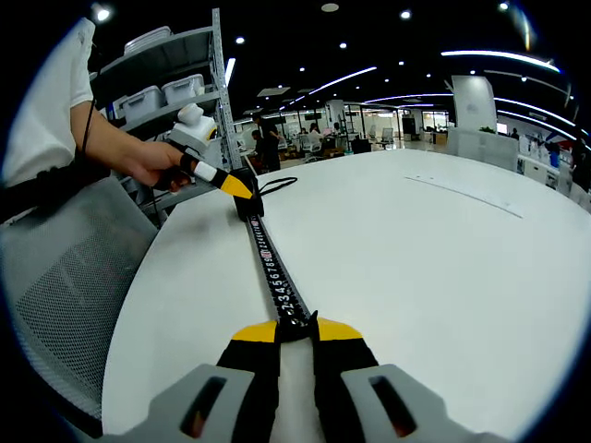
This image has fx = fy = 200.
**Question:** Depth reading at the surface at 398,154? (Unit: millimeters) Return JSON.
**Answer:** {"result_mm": 743}

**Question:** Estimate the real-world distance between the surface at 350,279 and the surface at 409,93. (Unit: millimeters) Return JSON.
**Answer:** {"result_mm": 7029}

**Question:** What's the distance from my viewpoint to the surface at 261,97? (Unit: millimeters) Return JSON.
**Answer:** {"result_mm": 4891}

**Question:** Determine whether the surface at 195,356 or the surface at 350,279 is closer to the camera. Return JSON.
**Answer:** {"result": "surface at 195,356"}

